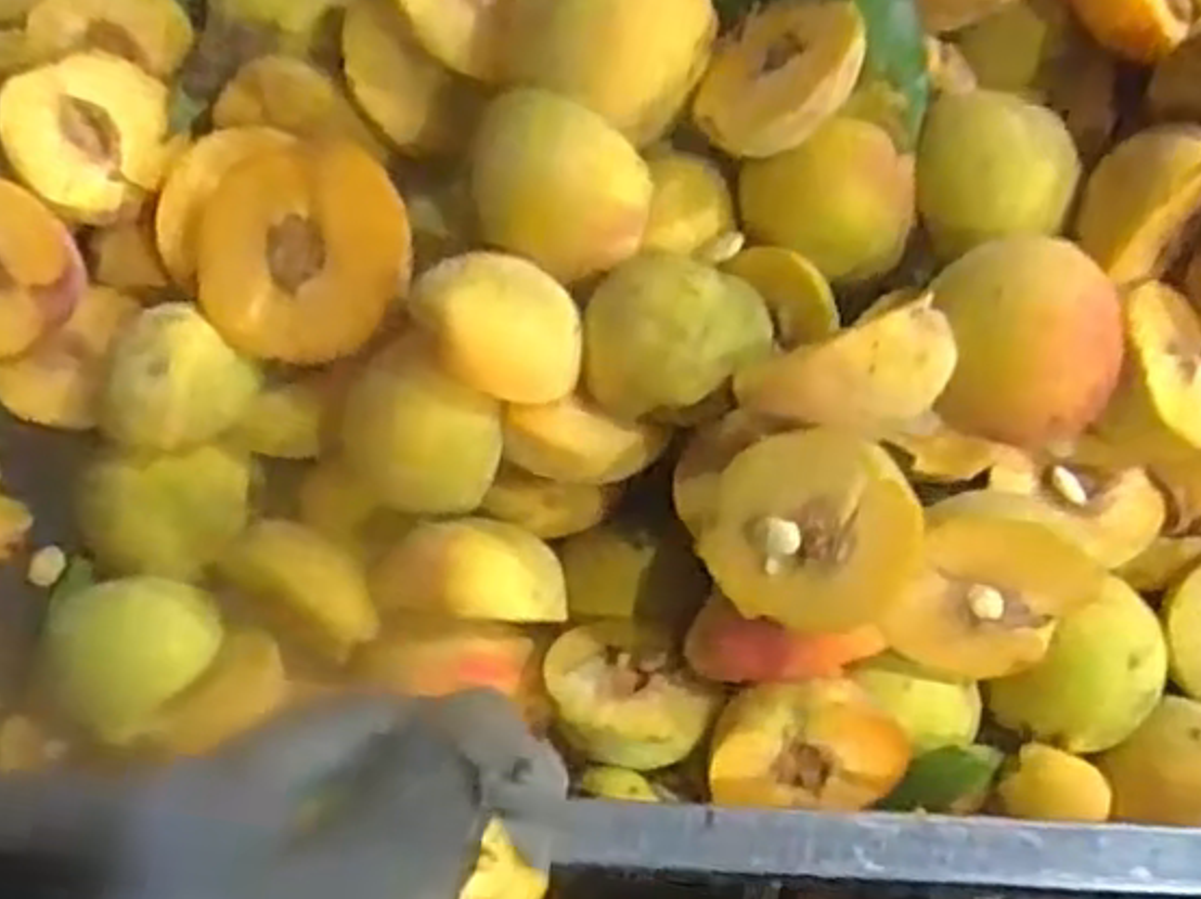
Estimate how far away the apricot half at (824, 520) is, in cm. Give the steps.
Opposite edges: (697, 535), (924, 534)
Real span ≈ 6.9 cm
Apparent span = √((924 − 697)² + (535 − 534)²) = 227 px
Focal length ≈ 1330 px
Distance from the camera = focal length × real span ÷ apparent span = 1330 × 6.9 ÷ 227 = 40.4 cm
